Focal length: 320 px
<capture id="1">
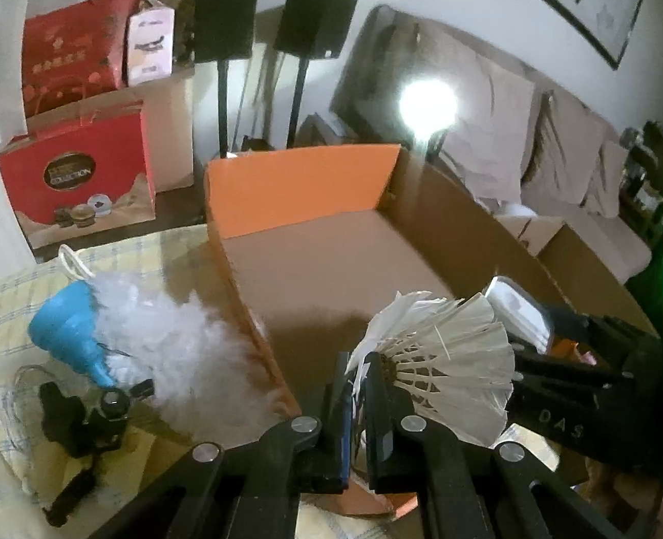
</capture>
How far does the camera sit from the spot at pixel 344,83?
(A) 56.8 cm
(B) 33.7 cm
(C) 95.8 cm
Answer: C
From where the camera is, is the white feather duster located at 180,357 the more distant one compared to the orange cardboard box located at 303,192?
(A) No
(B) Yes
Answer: A
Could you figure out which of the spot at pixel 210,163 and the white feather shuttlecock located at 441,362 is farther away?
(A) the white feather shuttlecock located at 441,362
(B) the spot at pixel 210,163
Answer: B
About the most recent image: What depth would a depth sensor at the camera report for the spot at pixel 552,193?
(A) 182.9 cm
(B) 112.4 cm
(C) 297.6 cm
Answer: B
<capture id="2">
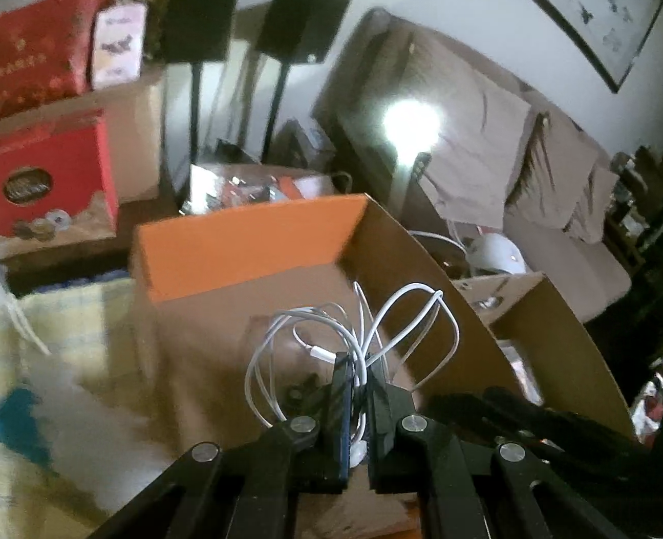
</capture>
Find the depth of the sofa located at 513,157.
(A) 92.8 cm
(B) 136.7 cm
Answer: A
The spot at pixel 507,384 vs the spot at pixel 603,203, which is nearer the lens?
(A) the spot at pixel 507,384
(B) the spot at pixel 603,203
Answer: A
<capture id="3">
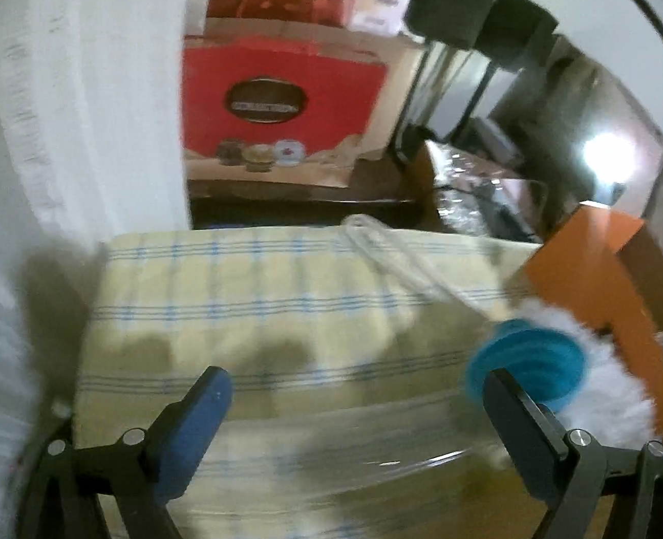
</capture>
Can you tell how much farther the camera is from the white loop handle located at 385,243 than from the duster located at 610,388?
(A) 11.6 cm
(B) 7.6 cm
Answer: A
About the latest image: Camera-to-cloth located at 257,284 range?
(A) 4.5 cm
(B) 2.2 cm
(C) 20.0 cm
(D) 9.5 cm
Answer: C
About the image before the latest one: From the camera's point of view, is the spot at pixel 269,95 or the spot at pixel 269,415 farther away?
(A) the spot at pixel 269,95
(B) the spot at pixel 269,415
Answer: A
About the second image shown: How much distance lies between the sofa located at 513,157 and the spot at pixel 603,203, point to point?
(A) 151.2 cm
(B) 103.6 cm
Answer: B
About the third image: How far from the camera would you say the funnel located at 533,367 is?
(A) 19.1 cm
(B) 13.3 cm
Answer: B
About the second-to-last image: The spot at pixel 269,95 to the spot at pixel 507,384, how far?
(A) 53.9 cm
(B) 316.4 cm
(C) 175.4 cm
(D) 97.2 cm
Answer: D
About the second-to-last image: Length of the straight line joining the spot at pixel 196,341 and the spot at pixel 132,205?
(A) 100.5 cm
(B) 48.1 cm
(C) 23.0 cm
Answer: B
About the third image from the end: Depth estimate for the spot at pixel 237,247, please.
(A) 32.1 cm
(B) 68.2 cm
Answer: A
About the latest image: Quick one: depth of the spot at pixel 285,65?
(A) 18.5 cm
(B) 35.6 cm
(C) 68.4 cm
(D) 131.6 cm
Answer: B
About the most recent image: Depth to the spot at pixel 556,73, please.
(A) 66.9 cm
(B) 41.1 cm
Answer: A
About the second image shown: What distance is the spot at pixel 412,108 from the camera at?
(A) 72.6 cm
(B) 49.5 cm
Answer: A
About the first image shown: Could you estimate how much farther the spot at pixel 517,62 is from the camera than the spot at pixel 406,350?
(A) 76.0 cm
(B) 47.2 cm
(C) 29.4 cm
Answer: A
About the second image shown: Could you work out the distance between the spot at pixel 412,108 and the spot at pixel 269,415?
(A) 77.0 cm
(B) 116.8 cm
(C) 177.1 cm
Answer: A
